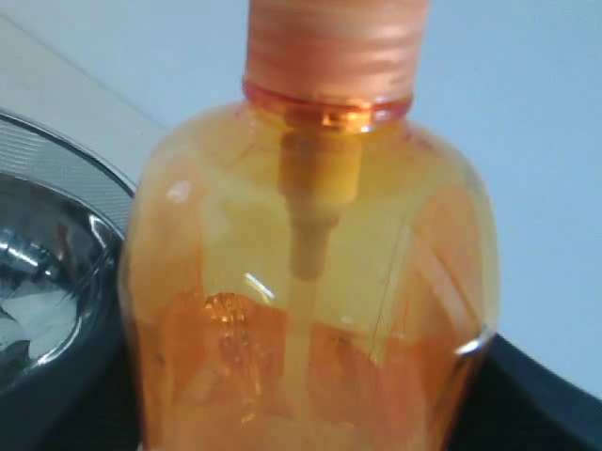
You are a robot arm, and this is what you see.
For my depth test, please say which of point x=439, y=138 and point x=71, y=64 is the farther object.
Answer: point x=71, y=64
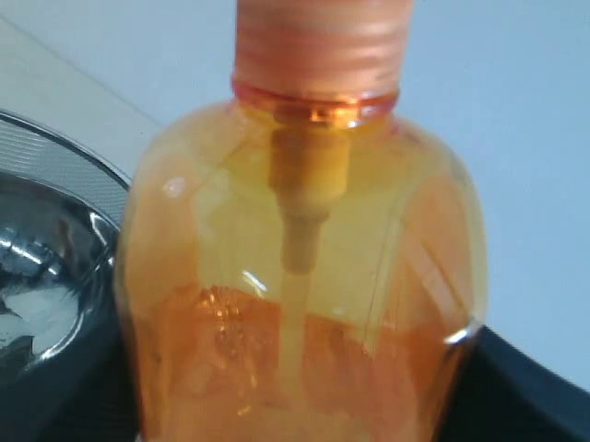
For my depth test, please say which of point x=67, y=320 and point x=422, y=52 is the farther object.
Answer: point x=422, y=52
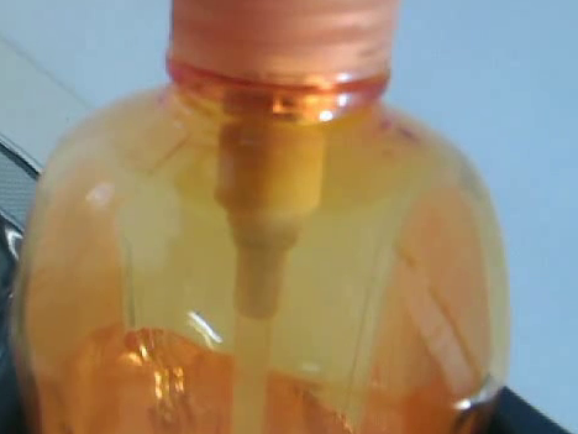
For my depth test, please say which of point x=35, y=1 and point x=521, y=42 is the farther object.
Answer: point x=35, y=1
